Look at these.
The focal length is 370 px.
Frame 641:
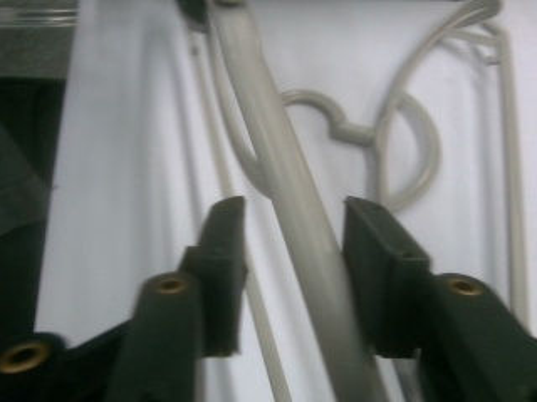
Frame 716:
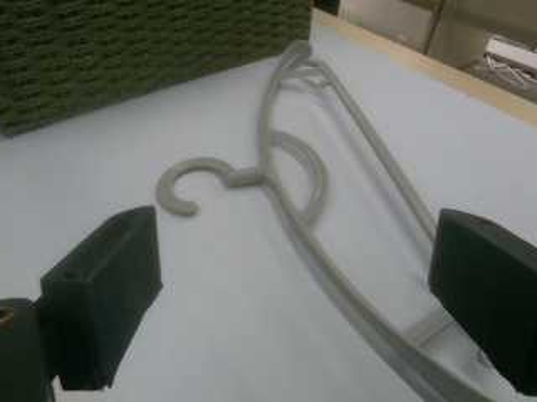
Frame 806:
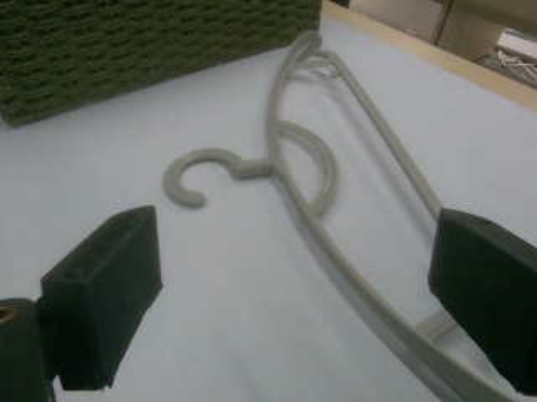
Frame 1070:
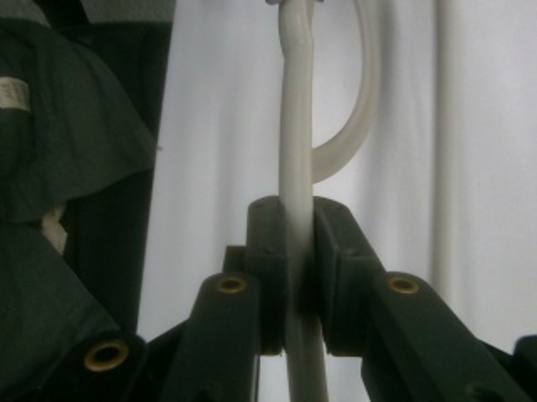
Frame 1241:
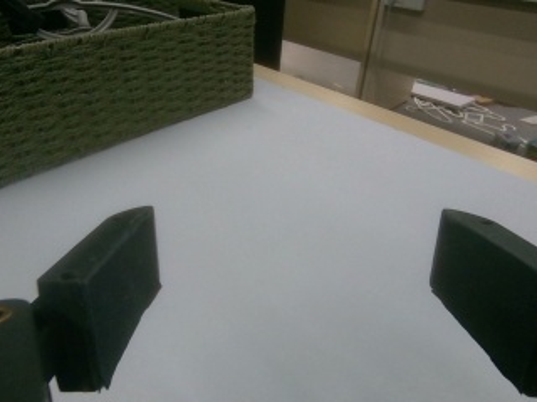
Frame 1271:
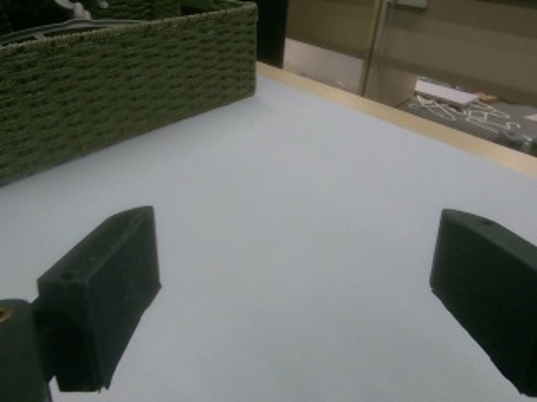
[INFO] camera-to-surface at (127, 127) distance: 0.41 m.
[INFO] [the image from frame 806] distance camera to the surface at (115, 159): 0.30 m.
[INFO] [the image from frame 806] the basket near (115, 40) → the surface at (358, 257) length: 0.29 m.
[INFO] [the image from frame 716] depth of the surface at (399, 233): 0.27 m.
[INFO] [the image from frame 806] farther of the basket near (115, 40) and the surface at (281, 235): The basket near (115, 40).
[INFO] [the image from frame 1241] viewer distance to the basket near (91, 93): 0.37 m.
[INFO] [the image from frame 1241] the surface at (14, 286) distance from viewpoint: 0.26 m.
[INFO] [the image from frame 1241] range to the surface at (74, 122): 0.37 m.
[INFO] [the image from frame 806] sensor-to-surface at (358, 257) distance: 0.24 m.
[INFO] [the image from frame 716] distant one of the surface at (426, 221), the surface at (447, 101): The surface at (447, 101).
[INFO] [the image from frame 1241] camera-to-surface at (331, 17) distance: 1.83 m.
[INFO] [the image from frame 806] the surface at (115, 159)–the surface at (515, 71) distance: 2.21 m.
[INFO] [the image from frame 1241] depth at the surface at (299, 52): 2.13 m.
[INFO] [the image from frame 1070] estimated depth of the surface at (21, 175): 0.30 m.
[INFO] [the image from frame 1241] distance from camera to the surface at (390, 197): 0.36 m.
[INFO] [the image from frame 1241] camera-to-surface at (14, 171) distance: 0.35 m.
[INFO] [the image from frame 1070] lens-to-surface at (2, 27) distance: 0.35 m.
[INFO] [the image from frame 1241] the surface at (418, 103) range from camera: 2.23 m.
